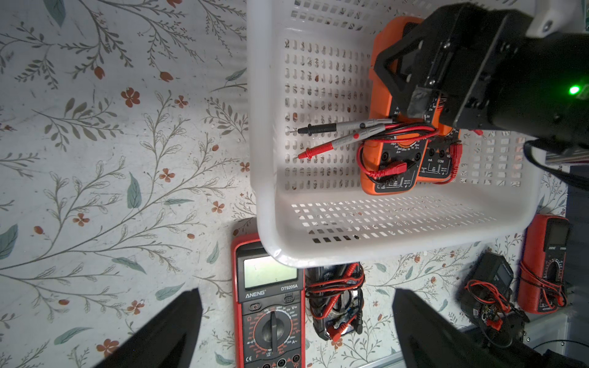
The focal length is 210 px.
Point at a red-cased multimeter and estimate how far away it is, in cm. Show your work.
Pixel: (268, 284)
Opposite edges: (234, 302), (304, 300)
Apparent span = sqrt((304 - 234)**2 + (302 - 300)**2) = 70 px
Real span ~ 8.5 cm
Depth = focal length * real span / apparent span = 210 * 8.5 / 70 = 25.5 cm
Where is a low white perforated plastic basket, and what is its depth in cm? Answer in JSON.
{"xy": [322, 223], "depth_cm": 21.9}
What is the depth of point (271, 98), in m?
0.149
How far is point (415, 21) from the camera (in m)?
0.206
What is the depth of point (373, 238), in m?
0.195
